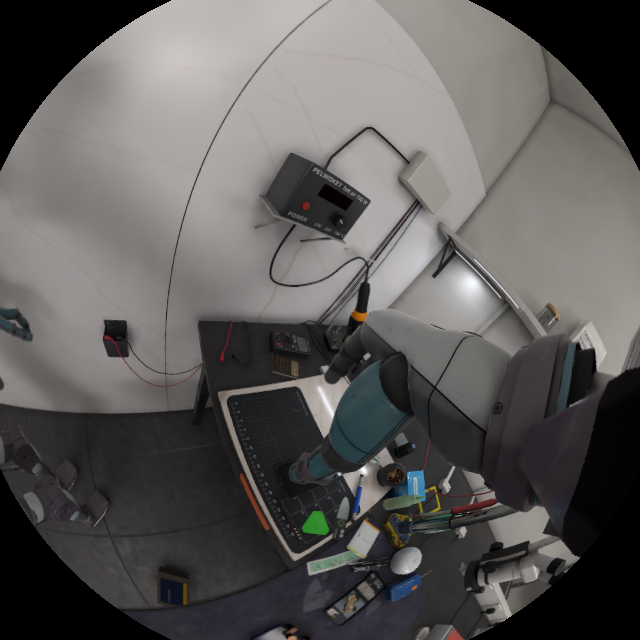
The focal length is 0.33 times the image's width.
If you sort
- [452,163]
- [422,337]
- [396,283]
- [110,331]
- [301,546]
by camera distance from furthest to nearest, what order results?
[396,283]
[452,163]
[110,331]
[301,546]
[422,337]

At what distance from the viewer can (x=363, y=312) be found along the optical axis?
0.662 m

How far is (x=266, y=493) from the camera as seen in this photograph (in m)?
0.298

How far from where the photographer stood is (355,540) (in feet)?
0.929

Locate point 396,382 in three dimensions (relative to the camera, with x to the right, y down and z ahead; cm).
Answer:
(3.4, 2.7, 8.6)

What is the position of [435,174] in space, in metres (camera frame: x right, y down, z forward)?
(0.303, -0.382, 0.408)

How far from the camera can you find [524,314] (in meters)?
0.441

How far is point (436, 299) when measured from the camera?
0.815m

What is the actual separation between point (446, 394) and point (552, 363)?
39 mm

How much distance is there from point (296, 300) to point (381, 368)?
569 mm

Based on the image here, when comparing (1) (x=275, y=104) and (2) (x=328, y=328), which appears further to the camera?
(2) (x=328, y=328)

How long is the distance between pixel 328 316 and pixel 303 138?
0.609 m

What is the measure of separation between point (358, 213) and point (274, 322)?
44.8 cm

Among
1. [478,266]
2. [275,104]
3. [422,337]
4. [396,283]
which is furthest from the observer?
[396,283]

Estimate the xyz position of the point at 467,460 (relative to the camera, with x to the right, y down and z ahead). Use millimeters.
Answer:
(51, 48, 49)

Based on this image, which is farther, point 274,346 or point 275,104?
point 274,346

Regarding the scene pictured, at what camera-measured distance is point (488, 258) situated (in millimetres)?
637

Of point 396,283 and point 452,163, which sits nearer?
point 452,163

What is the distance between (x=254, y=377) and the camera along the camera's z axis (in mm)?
488

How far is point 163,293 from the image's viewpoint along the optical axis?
1.311 feet

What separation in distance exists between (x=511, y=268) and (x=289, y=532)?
1.041 m

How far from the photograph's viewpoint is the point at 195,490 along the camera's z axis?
65.0 centimetres

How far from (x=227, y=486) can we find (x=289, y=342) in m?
0.865
